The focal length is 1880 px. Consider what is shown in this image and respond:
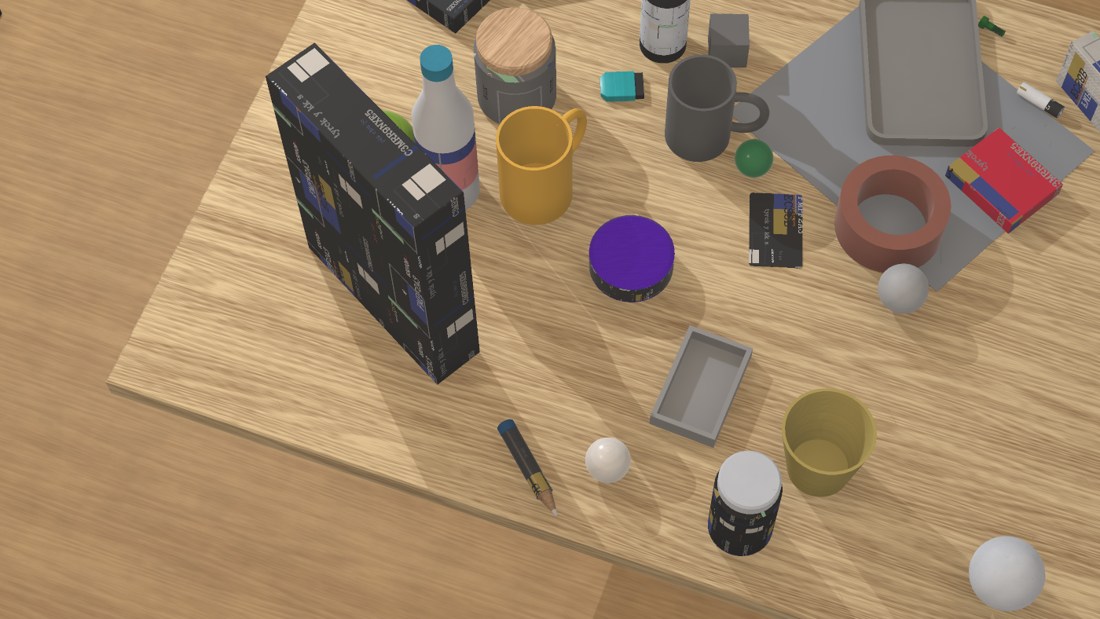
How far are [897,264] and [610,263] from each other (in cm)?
28.6

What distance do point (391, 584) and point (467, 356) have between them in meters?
0.67

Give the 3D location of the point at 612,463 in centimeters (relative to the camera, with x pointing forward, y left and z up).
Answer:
(175.0, -5.8, -14.3)

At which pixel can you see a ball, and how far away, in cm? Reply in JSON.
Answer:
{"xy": [607, 459], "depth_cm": 175.0}

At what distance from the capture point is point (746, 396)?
1.82 meters

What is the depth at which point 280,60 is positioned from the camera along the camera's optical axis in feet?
6.62

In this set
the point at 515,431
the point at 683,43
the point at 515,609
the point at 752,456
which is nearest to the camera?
the point at 752,456

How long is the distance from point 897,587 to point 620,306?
0.39m

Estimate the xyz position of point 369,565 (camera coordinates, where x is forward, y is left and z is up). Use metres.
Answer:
(2.430, 0.233, -0.331)

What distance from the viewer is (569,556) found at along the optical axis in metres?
2.43

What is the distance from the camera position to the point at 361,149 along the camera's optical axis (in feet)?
5.26

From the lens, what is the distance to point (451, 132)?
1798mm

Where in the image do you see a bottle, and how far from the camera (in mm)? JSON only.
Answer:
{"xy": [446, 122], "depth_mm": 1789}

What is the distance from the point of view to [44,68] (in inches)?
110.28

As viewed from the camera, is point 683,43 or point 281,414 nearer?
point 281,414

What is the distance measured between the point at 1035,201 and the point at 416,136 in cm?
62.8

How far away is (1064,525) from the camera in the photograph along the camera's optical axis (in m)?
1.76

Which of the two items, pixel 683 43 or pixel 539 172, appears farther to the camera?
pixel 683 43

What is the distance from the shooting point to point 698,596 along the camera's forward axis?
240.5cm
